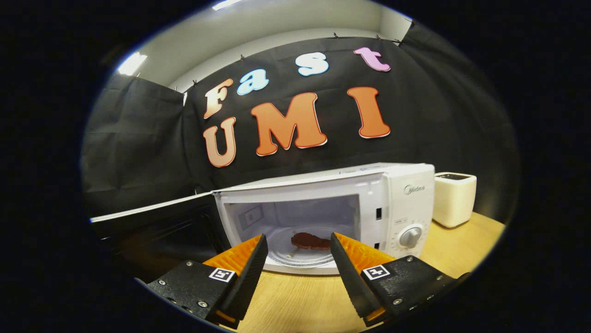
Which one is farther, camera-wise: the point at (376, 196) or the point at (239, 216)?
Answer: The point at (239, 216).
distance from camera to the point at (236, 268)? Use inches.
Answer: 3.2 in.
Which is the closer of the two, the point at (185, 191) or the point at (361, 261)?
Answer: The point at (361, 261).
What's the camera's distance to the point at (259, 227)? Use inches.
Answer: 16.5 in.
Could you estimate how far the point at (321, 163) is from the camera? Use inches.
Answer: 25.2 in.
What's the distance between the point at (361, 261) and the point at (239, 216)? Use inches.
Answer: 12.9 in.
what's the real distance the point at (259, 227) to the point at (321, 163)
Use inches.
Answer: 15.6 in.
